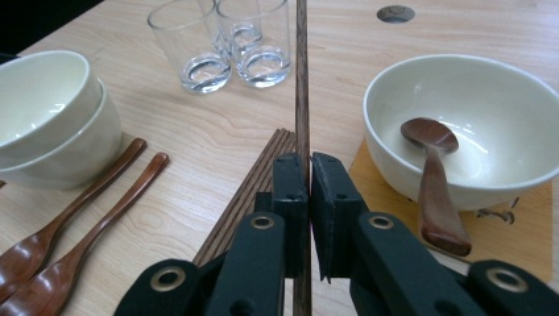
Question: I need the actual distance from the brown spoon at (433, 171) to the spot at pixel (263, 111), not the on-screen one.
Options: 37 cm | 11 cm | 20 cm | 69 cm
Answer: 20 cm

Question: I want to know how far the single dark wooden chopstick at (302, 79) is from the camera.
Options: 20 cm | 12 cm
Answer: 12 cm

Question: The white bowl at (462, 124) — depth?
Options: 23 cm | 9 cm | 37 cm | 15 cm
Answer: 23 cm

Question: Is the spot at pixel (263, 111) nearer the camera than the orange coaster at (521, 242) is?
Options: No | Yes
Answer: No

Question: Tell me which of the brown spoon at (433, 171) and the spot at pixel (41, 136) sits nearer to the lens.
Options: the spot at pixel (41, 136) | the brown spoon at (433, 171)
Answer: the brown spoon at (433, 171)

Question: How far away does the spot at pixel (100, 84) sit from the point where this was shot?
Options: 27 cm | 39 cm
Answer: 27 cm

